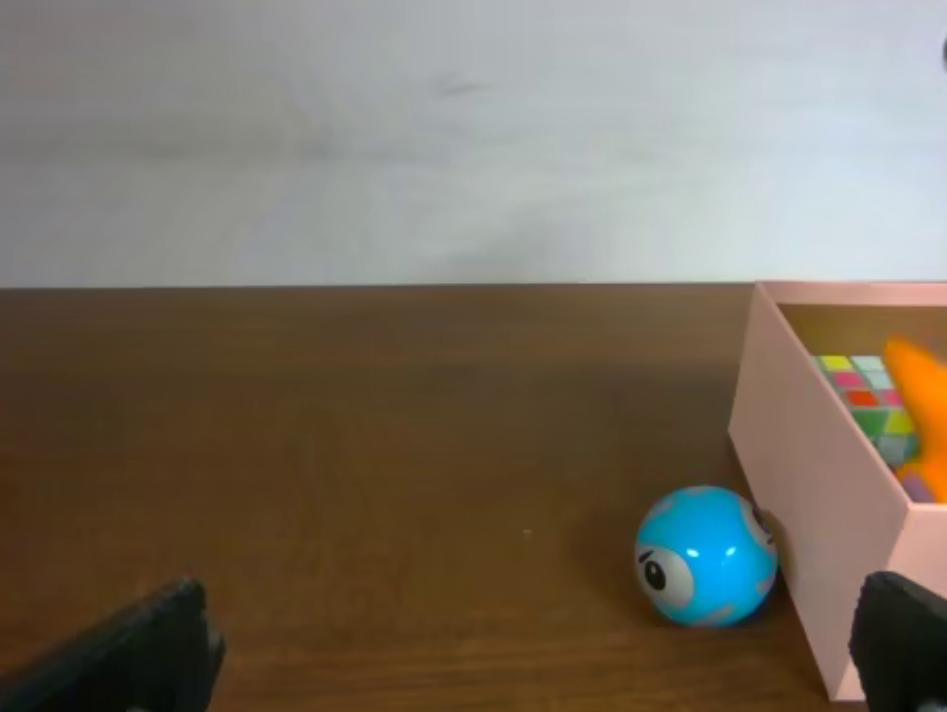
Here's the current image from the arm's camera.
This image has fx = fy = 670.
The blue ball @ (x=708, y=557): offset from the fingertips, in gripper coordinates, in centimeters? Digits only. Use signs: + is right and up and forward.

(+6.7, -11.0, +13.6)

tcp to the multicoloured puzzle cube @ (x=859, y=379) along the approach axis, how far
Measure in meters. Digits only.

0.259

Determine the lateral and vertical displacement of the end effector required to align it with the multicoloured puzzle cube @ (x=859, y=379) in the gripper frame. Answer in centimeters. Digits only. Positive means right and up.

(+17.5, -9.2)

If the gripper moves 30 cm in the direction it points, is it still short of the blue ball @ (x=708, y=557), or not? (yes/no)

No.

